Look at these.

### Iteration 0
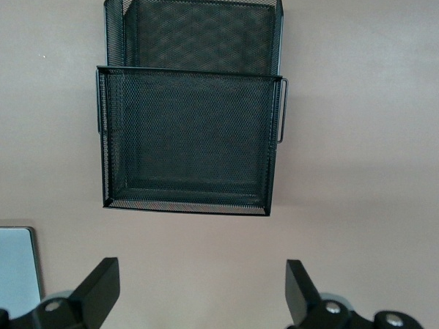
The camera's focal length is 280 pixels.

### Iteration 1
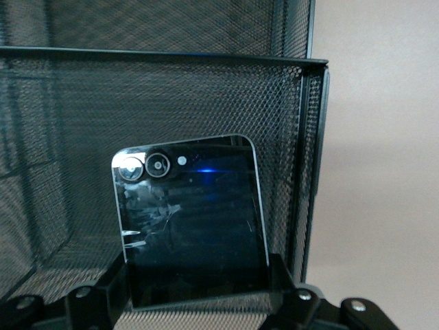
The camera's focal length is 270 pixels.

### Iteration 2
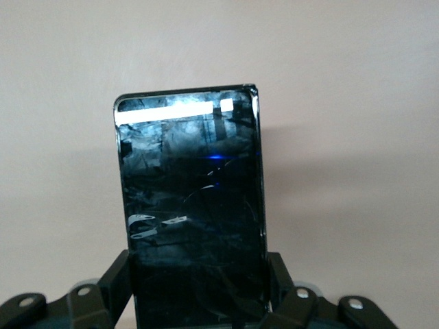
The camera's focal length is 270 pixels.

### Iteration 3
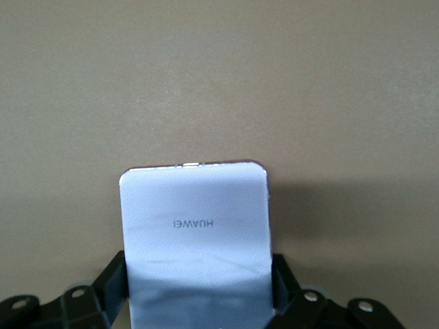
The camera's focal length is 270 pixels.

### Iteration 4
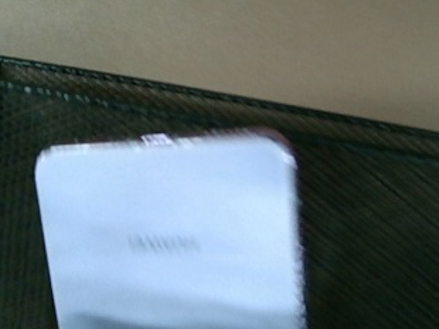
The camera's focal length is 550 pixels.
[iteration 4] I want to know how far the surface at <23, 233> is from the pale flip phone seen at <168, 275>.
about 12.3 centimeters

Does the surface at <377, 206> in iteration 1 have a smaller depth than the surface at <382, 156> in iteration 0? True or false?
true

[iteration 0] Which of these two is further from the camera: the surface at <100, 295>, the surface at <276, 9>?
the surface at <276, 9>

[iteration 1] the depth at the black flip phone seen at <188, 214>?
about 13.4 centimeters

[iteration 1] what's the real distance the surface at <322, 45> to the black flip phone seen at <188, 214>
about 25.9 centimeters

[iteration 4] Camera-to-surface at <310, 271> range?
about 24.0 centimeters

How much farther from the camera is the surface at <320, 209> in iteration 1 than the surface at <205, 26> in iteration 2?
8.3 centimeters

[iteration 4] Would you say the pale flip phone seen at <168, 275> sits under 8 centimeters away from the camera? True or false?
false

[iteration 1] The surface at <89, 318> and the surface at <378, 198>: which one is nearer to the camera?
the surface at <89, 318>

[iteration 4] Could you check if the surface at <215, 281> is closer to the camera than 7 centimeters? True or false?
false

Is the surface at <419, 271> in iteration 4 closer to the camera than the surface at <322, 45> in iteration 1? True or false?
true

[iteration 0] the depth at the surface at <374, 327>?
about 9.8 centimeters

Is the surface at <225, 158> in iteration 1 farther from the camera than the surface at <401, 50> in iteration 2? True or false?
false

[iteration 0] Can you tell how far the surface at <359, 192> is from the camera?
about 56.1 centimeters

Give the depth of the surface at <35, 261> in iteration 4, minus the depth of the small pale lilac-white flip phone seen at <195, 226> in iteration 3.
12.6 centimeters

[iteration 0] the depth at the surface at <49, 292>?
about 62.3 centimeters

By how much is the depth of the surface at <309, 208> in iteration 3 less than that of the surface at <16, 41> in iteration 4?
9.2 centimeters

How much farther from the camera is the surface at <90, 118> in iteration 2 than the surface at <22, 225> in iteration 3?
11.3 centimeters

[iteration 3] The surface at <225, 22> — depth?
about 14.6 centimeters

